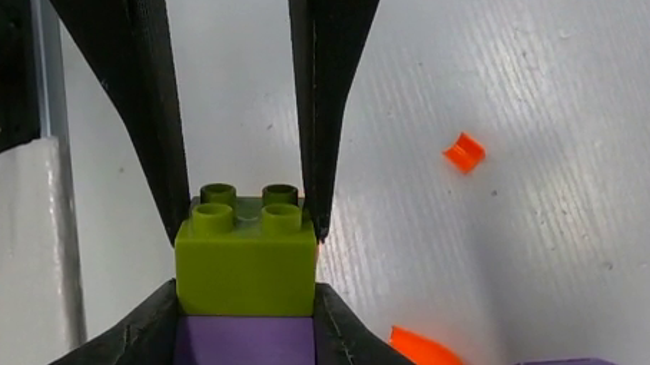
Is the green brick seen at (245, 248)'s center x pixel coordinate less than the orange clip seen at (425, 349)'s? yes
Which side of centre, right or left, is the only one the orange clip is absent from? left
Would the lens need a shorter focus distance for the green brick seen at (245, 248) than for the orange clip? yes
